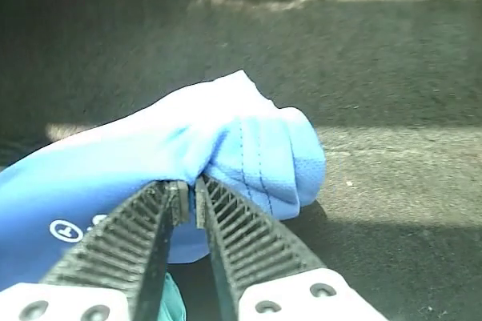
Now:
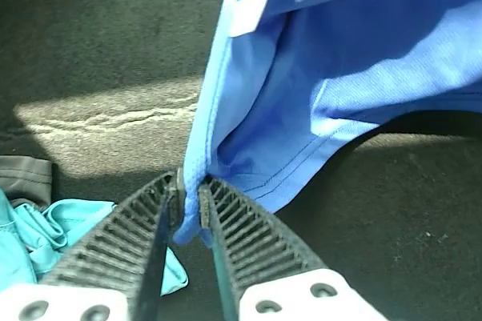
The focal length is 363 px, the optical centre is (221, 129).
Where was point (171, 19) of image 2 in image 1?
[216, 69]
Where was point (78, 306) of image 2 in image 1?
on the gripper
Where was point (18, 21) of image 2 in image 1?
[67, 46]
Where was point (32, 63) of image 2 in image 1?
[74, 89]
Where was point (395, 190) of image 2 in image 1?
[406, 263]
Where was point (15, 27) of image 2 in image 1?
[63, 51]
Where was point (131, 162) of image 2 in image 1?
hidden
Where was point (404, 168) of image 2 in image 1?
[416, 243]
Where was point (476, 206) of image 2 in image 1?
[476, 287]
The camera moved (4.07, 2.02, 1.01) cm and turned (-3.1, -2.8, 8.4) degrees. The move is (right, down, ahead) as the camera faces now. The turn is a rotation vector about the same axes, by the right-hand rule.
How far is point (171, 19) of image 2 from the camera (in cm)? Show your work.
Match in image 1: (216, 69)
Lens distortion: small
With the camera's turn undone = (216, 69) rotated by (3.1, 2.8, -8.4) degrees = (223, 49)
Disparity in x = 223 - 171 = 52 px
Pixels from centre = 223 - 221 = 2 px
Depth = (focal length * move right - pixels from centre * move ahead) / disparity = (363 * 4.07 - 2 * 1.01) / 52 = (1477.41 - 2.02) / 52 = 1475.39 / 52 = 28.4 cm
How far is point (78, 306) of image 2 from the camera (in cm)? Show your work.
Match in image 1: it moves with the camera, so can't triangulate
Depth: about 7.2 cm
